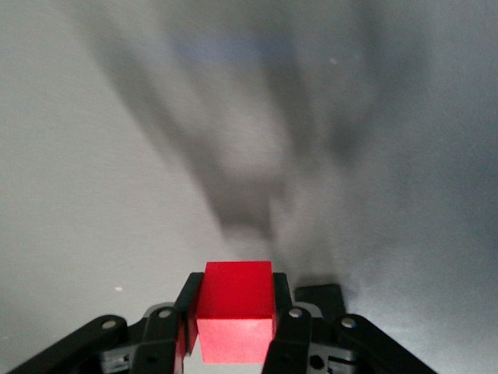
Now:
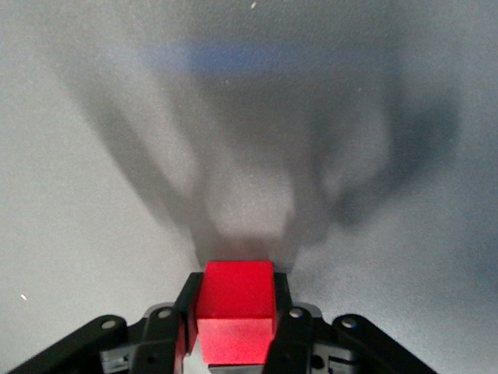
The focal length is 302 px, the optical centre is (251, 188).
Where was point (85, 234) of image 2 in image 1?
[175, 235]
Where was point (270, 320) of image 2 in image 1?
moved
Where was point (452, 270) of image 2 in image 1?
[474, 247]
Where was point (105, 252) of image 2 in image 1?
[189, 248]
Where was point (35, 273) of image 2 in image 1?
[127, 270]
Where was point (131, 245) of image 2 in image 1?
[211, 241]
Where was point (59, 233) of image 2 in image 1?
[153, 235]
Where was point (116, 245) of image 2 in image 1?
[199, 243]
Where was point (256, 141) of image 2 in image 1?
[321, 154]
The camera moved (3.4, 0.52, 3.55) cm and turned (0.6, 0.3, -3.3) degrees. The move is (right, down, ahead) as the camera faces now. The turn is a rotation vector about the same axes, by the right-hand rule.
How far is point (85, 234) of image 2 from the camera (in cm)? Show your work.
Match in image 1: (175, 235)
Lens distortion: small
With the camera's turn undone = (175, 235) rotated by (-0.6, -0.3, 3.3) degrees = (171, 234)
Disparity in x = 171 - 85 = 86 px
Pixels from centre = 171 - 251 = -80 px
Depth = (focal length · move right - pixels from centre · move ahead) / disparity = (302 · 3.4 - (-80) · 3.55) / 86 = (1026.8 - (-284)) / 86 = 1310.8 / 86 = 15.2 cm
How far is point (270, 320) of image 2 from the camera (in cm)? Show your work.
Match in image 1: it moved, so can't triangulate
Estimated depth ≈ 12.8 cm
